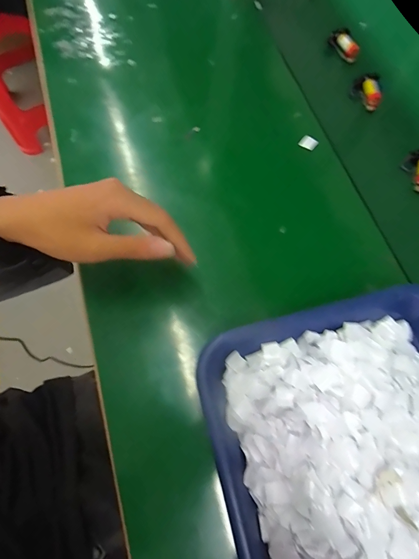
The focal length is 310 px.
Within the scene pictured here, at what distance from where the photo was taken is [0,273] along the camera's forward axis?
265 mm

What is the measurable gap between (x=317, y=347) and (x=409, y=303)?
3.83 inches

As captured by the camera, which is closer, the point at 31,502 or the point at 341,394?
the point at 341,394

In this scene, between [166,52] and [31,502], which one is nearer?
[31,502]

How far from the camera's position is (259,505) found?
25.4 centimetres

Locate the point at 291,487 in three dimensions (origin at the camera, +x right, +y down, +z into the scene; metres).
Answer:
(0.069, 0.173, 0.261)

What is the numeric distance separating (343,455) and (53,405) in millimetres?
330

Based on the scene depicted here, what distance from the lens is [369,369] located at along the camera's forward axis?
28.8 centimetres

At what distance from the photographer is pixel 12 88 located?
154.6cm

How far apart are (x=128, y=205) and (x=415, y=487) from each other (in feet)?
1.080

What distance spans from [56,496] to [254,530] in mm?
203

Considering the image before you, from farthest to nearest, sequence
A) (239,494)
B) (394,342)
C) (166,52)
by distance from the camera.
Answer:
(166,52) > (394,342) > (239,494)

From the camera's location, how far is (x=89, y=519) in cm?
31.3

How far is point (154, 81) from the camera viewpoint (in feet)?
1.913

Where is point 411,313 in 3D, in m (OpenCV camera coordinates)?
(0.198, 0.034, 0.306)

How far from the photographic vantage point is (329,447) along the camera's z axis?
270 mm

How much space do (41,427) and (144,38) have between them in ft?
1.965

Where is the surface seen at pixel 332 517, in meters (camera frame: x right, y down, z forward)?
(0.101, 0.197, 0.258)

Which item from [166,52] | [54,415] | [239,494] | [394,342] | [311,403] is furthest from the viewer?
[166,52]

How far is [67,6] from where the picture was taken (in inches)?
19.65

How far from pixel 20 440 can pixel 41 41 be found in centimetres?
55.0

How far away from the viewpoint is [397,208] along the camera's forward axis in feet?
1.315
